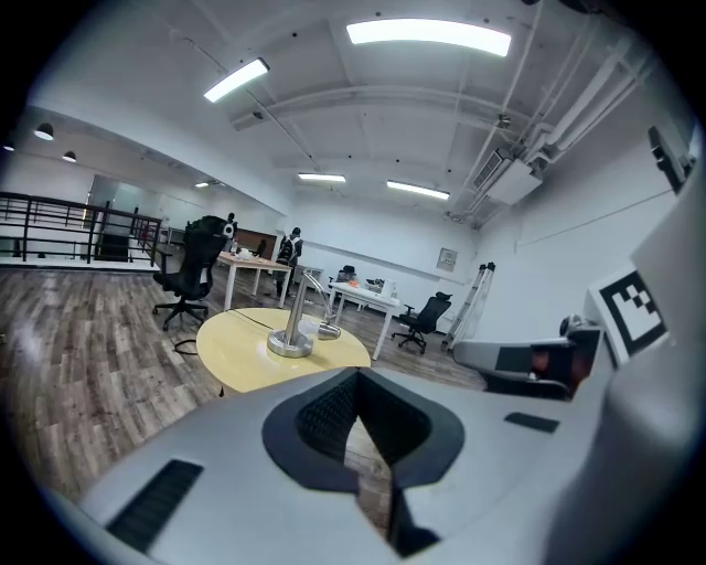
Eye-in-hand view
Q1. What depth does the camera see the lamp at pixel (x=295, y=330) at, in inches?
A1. 20.1in

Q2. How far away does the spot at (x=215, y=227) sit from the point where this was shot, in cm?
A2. 126.8cm

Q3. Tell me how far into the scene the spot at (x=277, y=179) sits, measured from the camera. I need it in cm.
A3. 423.1cm

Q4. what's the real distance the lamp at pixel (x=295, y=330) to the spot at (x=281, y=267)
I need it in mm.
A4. 2277mm

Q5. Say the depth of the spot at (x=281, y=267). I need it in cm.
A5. 252.2cm

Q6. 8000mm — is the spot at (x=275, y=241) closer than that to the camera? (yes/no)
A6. yes

